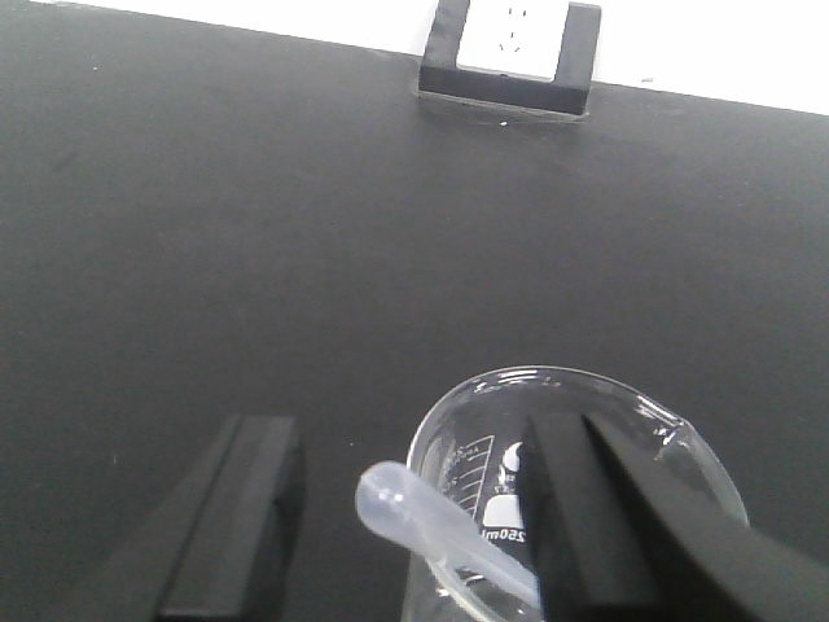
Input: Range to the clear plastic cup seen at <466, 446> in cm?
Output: Roughly 17.0 cm.
